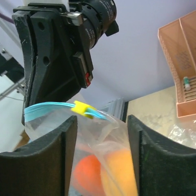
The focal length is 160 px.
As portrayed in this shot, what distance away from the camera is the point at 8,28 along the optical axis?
92.8cm

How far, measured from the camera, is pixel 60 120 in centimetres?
18.0

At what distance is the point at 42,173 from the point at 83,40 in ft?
0.489

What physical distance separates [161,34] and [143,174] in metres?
0.666

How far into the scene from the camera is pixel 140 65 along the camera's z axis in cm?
76.7

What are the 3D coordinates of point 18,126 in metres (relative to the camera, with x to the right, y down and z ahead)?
(-1.527, 0.543, 3.091)

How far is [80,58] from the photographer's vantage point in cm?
18.5

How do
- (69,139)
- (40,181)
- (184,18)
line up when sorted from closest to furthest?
(40,181), (69,139), (184,18)

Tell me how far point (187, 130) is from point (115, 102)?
512mm

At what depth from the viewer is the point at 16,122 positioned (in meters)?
3.086

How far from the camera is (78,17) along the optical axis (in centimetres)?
15.4

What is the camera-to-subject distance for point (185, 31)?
0.605 meters

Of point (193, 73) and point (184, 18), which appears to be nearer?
point (184, 18)

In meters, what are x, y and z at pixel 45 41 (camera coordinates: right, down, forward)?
(-0.052, -0.056, 0.162)

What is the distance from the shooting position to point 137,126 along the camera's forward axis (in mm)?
108

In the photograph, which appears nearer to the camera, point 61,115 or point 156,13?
point 61,115

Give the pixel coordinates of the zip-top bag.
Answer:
(97,130)

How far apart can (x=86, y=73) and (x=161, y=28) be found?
551mm
